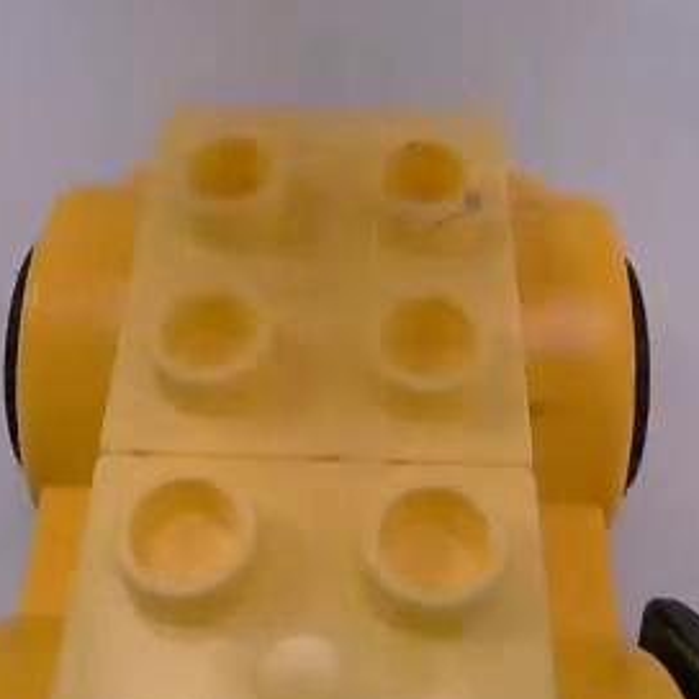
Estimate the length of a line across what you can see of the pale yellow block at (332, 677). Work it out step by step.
Physical size ≈ 3.2 cm
Edge pixels: (60, 677), (551, 677)
Size in the image = 551 - 60 = 491 px
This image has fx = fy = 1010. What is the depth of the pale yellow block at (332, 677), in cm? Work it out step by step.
Depth = focal length · physical size / size in the image = 1010 · 3.2 / 491 = 6.6 cm
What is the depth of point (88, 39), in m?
0.163
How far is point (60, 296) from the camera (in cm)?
9.2
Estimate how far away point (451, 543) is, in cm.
7.0
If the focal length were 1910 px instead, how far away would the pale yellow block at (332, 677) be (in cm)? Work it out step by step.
Depth = focal length · physical size / size in the image = 1910 · 3.2 / 491 = 12.4 cm
